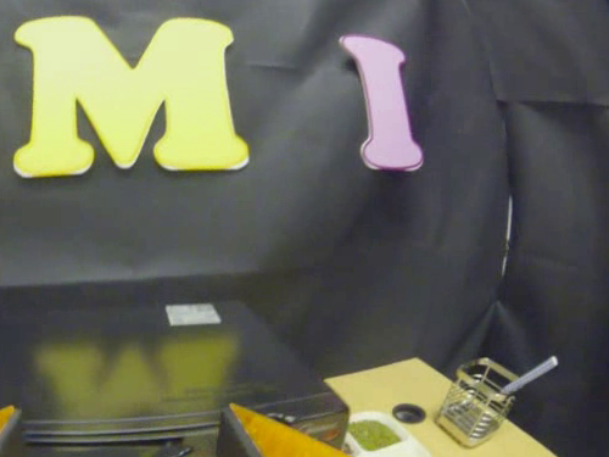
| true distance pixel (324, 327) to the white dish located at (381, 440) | 310 millimetres |
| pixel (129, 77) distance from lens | 501 millimetres |
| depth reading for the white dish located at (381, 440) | 434 millimetres |
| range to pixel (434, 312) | 894 millimetres |
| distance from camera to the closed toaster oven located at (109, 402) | 193 millimetres |
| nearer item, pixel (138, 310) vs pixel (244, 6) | pixel (138, 310) |
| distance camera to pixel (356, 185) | 711 millimetres |
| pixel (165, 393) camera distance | 219 millimetres |
